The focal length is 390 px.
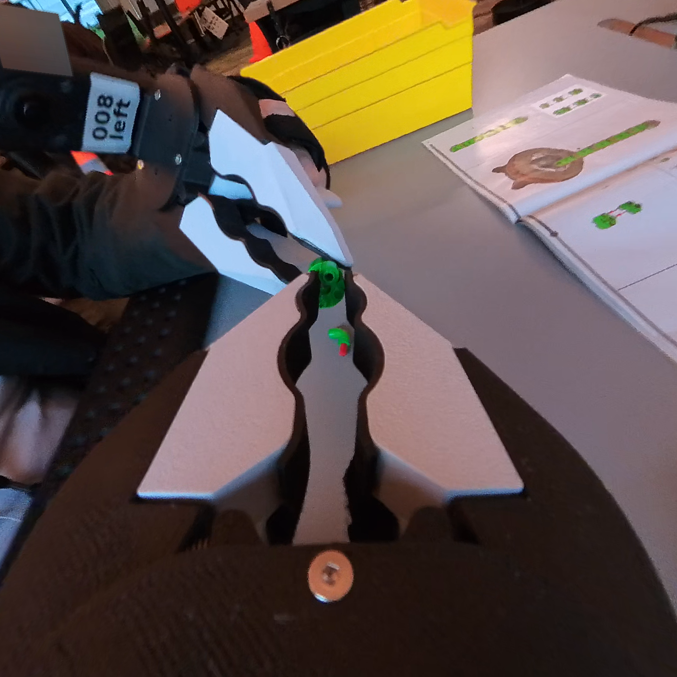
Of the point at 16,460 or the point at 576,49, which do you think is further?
the point at 576,49

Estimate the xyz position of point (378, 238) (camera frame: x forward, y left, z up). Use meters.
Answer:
(0.343, -0.036, 0.093)

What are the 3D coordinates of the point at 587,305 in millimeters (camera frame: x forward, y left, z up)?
(232, -150, 21)

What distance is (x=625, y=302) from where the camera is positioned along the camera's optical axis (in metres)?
0.222

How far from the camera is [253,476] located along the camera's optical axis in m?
0.069

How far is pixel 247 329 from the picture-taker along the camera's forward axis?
0.103 metres

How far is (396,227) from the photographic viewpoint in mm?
342

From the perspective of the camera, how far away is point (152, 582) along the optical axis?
0.172ft

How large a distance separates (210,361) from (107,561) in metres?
0.044

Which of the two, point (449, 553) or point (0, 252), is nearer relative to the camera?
point (449, 553)

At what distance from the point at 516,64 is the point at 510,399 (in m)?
0.567

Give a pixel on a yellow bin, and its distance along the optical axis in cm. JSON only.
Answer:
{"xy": [375, 72], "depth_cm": 38.6}

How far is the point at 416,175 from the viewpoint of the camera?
387 mm

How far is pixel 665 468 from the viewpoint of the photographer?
0.567 feet

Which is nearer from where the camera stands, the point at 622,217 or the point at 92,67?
the point at 92,67

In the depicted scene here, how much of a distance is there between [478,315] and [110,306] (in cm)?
41.3

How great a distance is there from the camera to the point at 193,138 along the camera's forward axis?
188mm

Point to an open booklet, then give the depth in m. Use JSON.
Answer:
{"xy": [624, 221], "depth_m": 0.245}
